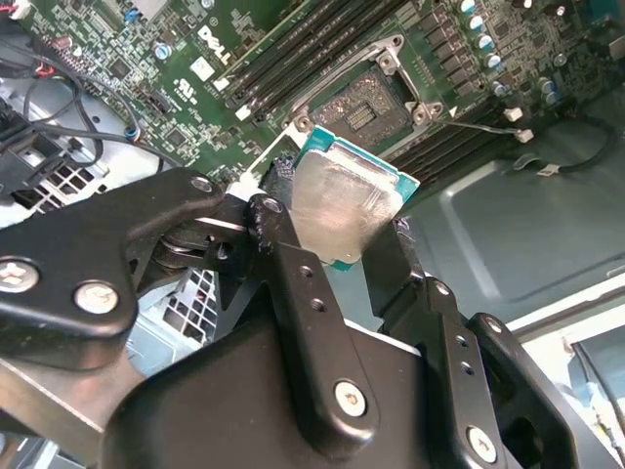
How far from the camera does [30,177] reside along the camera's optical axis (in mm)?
234

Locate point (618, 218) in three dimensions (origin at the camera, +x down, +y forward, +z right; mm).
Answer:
(-8, 208, 167)

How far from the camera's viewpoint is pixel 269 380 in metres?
0.066

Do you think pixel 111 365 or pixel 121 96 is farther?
pixel 121 96

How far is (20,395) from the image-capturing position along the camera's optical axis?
5.5 cm

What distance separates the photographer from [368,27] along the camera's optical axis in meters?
0.248

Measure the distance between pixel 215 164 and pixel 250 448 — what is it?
276 mm

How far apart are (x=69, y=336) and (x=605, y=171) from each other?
0.923 ft

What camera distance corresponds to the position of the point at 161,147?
0.987 ft

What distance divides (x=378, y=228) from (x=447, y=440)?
0.093 meters

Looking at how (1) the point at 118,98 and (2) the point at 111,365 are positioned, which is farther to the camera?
(1) the point at 118,98

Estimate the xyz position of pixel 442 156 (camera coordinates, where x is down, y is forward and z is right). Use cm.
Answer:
(-5.9, 29.9, 10.2)

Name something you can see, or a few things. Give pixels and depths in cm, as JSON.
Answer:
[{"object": "cpu", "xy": [338, 195], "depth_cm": 14.3}]

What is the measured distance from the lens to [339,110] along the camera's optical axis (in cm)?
27.8

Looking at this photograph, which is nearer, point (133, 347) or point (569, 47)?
point (569, 47)

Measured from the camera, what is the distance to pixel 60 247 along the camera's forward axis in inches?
2.56

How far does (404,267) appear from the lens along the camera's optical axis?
129mm

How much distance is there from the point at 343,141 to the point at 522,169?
20.6 cm
